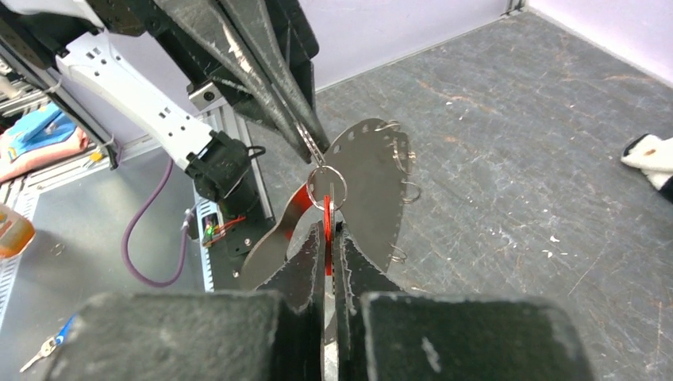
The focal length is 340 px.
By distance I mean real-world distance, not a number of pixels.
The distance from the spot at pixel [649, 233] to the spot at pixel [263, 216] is 541 mm.
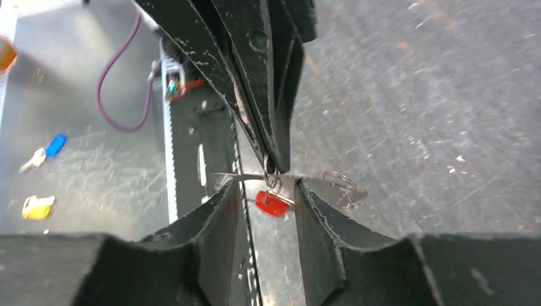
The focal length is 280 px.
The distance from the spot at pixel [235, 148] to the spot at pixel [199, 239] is 412 mm.
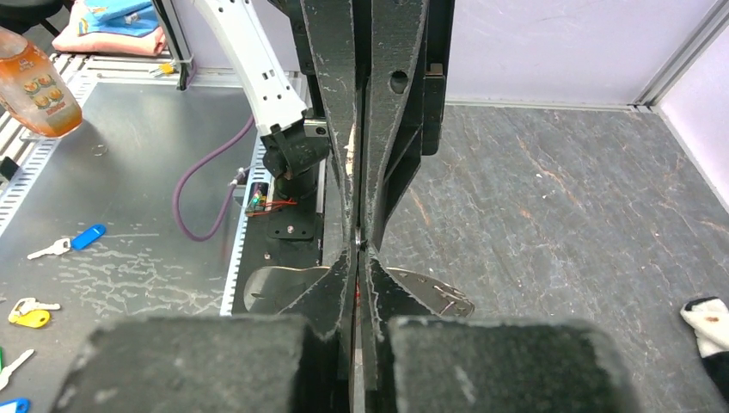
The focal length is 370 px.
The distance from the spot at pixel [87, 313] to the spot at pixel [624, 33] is 1023 mm.
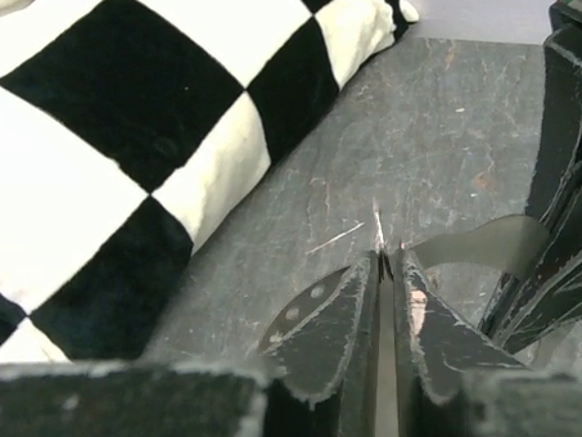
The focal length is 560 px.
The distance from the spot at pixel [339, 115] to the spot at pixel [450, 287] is 314 mm.
